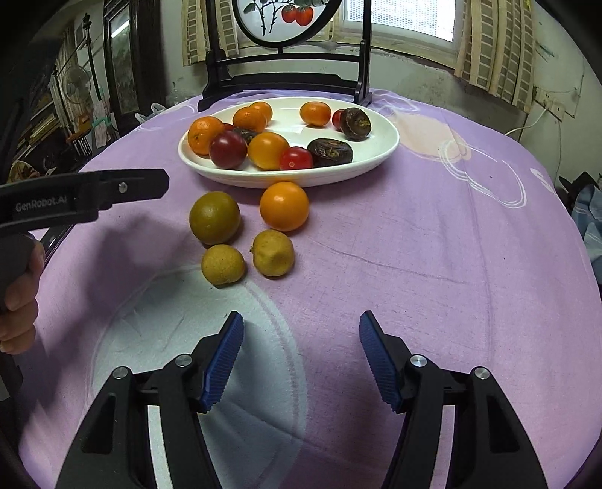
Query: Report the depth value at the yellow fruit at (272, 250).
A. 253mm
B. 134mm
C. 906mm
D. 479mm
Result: B
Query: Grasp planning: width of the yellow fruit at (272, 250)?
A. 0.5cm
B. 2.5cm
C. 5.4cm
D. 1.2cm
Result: B
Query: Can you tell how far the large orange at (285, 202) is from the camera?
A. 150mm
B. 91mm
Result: A
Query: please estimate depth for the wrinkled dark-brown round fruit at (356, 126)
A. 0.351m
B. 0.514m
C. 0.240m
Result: C
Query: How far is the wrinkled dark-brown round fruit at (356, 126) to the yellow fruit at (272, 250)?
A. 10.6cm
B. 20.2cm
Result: B
